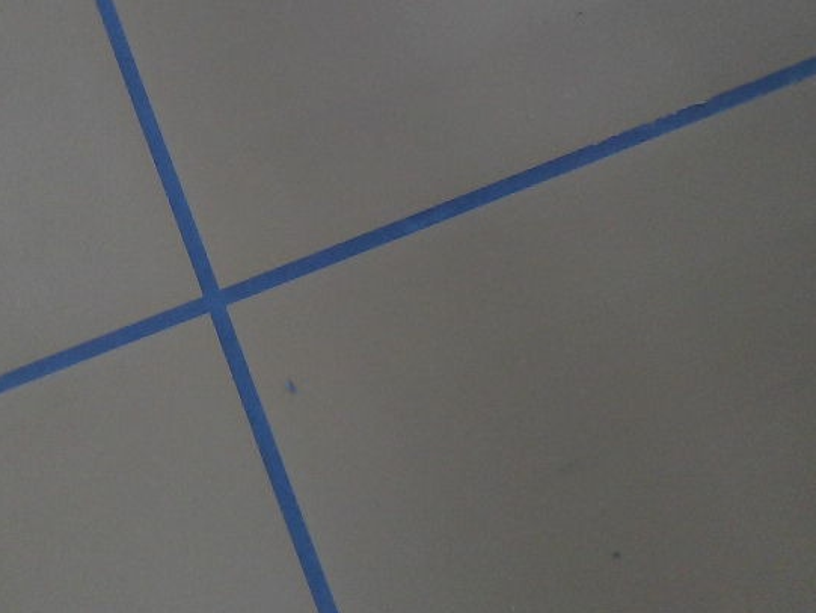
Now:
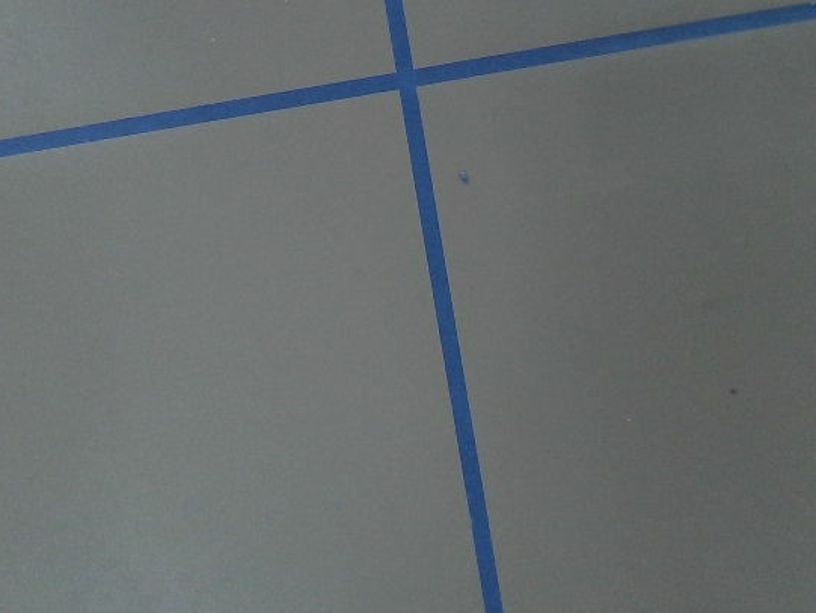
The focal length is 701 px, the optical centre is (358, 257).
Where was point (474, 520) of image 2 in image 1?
out of view
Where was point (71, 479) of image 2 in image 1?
out of view
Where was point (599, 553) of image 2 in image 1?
out of view
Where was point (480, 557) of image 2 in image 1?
out of view
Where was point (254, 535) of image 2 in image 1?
out of view
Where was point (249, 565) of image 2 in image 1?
out of view
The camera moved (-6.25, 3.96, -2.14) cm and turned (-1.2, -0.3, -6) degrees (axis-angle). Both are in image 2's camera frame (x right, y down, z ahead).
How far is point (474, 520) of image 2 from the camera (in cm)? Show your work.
Same point in image 1: out of view, so can't triangulate
Estimated depth ~ 39.6 cm
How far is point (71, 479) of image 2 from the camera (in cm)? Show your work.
Same point in image 1: out of view, so can't triangulate
Estimated depth ~ 40.4 cm
